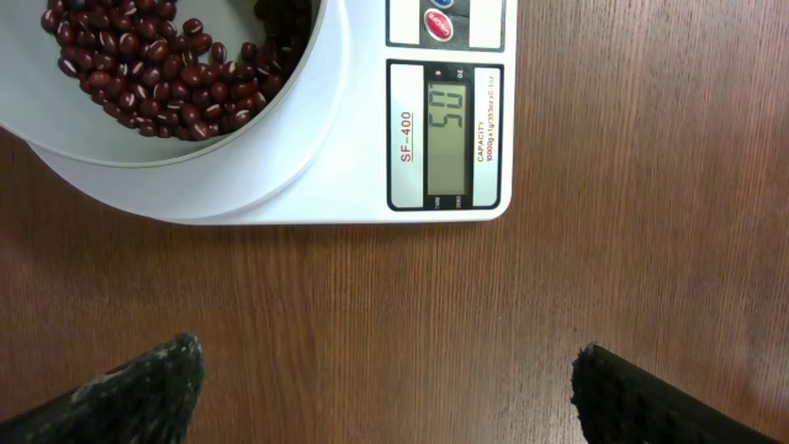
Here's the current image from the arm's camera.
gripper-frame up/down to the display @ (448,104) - 4.0 cm up
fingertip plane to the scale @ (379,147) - 10.9 cm
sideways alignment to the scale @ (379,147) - 0.7 cm left
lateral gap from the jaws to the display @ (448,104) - 2.5 cm right
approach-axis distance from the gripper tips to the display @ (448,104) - 12.2 cm
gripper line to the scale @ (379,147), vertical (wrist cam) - 2.3 cm up
